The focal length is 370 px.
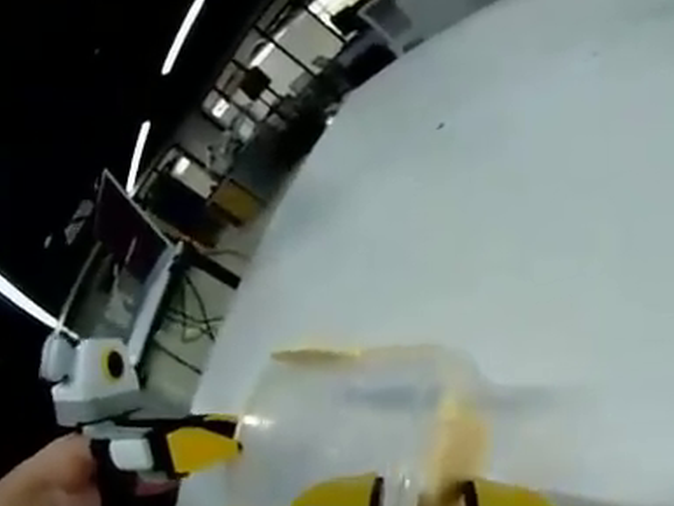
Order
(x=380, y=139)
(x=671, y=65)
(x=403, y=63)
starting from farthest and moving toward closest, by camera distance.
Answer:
(x=403, y=63) > (x=380, y=139) > (x=671, y=65)

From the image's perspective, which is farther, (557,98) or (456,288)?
(557,98)

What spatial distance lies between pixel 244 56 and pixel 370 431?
6210 mm

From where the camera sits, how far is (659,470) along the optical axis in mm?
87

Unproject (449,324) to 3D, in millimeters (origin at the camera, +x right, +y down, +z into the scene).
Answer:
(75, 48, 238)

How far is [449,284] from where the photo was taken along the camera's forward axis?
10.31 inches

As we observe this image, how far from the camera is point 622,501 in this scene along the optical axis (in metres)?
0.092

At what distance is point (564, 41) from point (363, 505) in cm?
51.2

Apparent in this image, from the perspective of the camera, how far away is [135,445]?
0.645 feet

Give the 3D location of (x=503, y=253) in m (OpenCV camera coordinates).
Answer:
(0.112, -0.002, 0.236)

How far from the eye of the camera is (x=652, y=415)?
0.104m

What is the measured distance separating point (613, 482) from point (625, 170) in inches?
7.63

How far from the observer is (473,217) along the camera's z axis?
0.284m

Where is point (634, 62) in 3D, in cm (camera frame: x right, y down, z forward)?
(25.9, -20.2, 23.4)

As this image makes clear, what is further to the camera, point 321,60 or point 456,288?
point 321,60

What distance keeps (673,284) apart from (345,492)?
17.6cm

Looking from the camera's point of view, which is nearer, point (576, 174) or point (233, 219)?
point (576, 174)

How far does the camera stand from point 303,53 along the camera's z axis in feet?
16.701

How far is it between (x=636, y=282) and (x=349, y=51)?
16.105ft

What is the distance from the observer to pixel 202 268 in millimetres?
927

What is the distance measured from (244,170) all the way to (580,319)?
211.40 inches

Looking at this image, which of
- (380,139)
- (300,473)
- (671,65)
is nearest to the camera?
(300,473)

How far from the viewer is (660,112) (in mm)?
184
